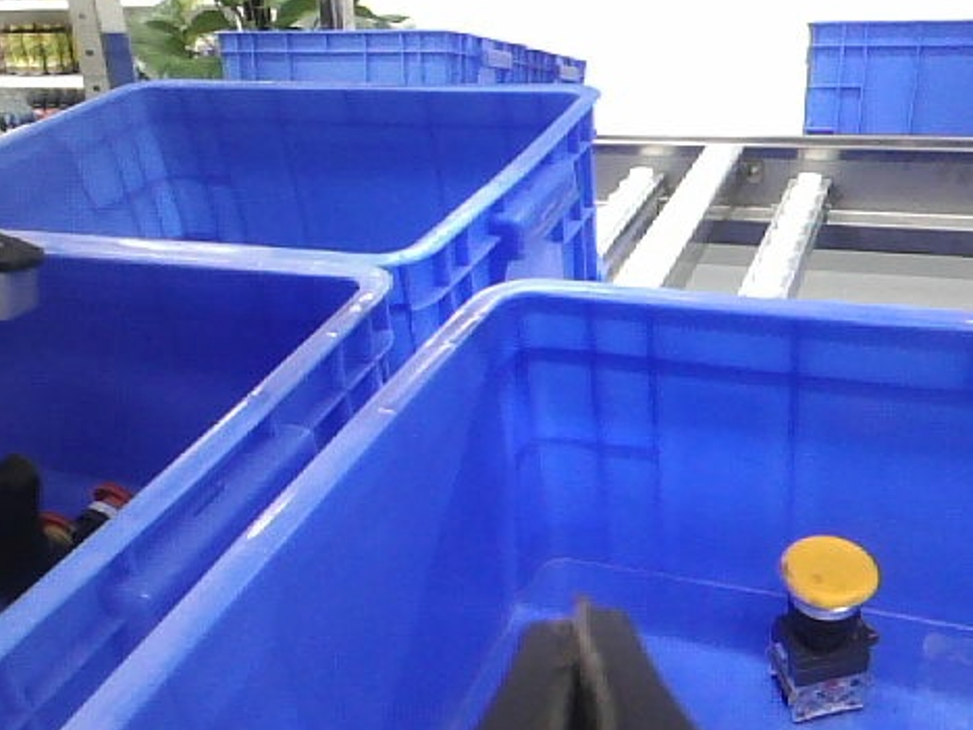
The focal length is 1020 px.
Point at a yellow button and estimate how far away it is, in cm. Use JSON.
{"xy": [828, 572], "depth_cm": 39.8}
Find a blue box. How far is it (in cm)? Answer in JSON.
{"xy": [196, 165], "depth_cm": 86.2}
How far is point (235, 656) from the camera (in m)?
0.299
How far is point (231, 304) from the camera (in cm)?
50.2
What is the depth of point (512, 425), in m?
0.472
